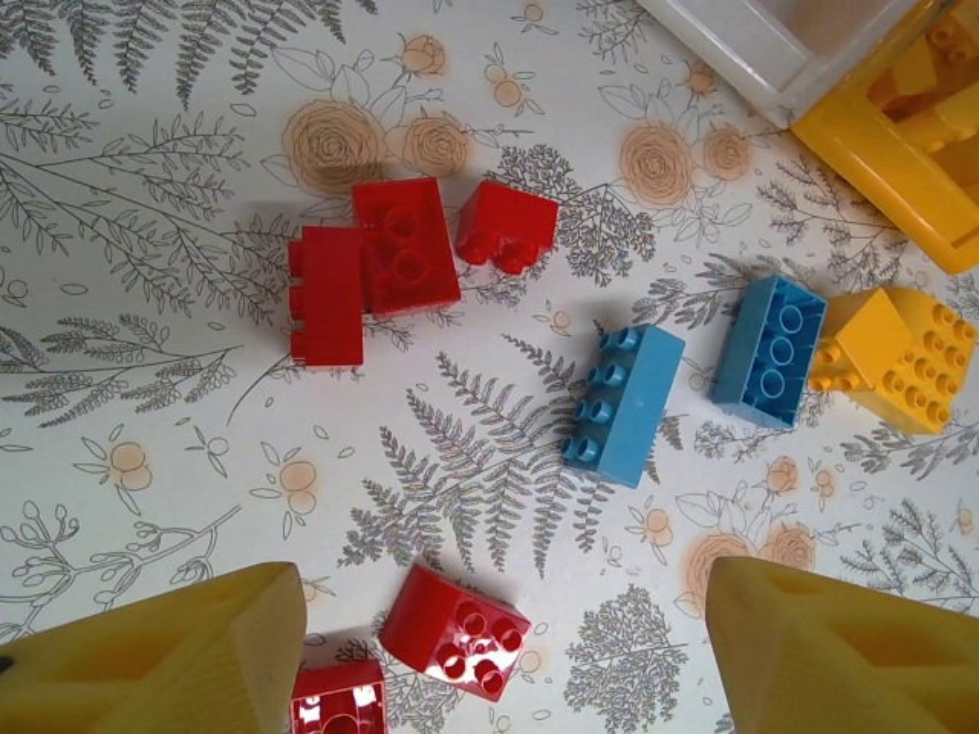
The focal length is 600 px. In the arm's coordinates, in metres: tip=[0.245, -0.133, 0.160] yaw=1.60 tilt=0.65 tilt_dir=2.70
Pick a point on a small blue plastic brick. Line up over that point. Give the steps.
Small blue plastic brick: pixel (620, 412)
Going straight down, the gripper lands at: (384, 499)
Offset right in the image ≈ 0.086 m
Offset up in the image ≈ 0.033 m
Image right, in the arm's axes = (cos(yaw), sin(yaw)) = (cos(1.60), sin(1.60)) = (-0.029, 1.000)
Image up, in the arm's axes = (-sin(yaw), cos(yaw)) = (-1.000, -0.029)
Move = offset right * image right + offset up * image up = 0.086 * (-0.029, 1.000) + 0.033 * (-1.000, -0.029) = (-0.035, 0.085) m
Target = tip + move = (0.245, -0.133) + (-0.035, 0.085) = (0.210, -0.048) m
Distance to move = sqrt((-0.035)^2 + 0.085^2) = 0.092 m
Lined up already (within 0.02 m)? 0.092 >= 0.02, so no
